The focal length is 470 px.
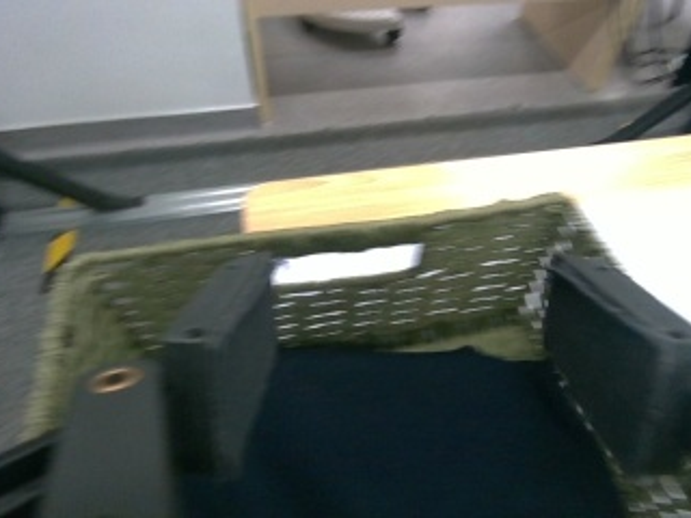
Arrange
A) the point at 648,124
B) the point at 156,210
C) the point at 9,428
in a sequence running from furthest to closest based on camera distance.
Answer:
the point at 648,124 > the point at 156,210 > the point at 9,428

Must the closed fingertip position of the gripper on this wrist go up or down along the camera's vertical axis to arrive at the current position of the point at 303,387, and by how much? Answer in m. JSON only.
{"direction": "down", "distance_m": 0.070}

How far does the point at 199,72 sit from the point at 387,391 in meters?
1.26

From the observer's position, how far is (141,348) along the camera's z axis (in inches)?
10.91

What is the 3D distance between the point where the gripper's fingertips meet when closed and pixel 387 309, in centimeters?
18.8

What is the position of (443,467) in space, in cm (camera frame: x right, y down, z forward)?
(5.5, 11.6, 25.8)

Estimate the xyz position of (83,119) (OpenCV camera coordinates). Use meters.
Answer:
(-0.740, -0.394, 1.342)

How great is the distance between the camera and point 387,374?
0.29 metres

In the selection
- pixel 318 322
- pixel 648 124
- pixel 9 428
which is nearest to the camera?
pixel 318 322

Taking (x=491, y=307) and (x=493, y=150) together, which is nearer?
(x=491, y=307)

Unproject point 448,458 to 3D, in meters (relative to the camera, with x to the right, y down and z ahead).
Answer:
(0.058, 0.113, 0.261)

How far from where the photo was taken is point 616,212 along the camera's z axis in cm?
41.3

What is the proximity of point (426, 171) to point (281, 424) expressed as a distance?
298 mm

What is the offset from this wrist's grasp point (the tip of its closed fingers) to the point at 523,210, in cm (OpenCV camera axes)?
(8.4, -3.4, 13.8)

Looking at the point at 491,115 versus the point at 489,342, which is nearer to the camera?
the point at 489,342

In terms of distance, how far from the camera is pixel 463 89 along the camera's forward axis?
1633 millimetres

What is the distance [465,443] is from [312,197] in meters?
0.26

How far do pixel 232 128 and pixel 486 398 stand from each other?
52.48 inches

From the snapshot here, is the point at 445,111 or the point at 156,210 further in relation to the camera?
the point at 445,111

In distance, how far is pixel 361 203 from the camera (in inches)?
17.39

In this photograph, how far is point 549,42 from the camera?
1.81 metres

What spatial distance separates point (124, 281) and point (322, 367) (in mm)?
125

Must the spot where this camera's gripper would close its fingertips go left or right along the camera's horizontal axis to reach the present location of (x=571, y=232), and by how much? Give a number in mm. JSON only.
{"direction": "right", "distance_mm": 111}

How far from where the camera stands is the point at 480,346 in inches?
12.61

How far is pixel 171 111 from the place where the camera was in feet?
4.54

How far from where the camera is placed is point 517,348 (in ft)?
1.04

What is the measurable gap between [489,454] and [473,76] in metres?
1.67
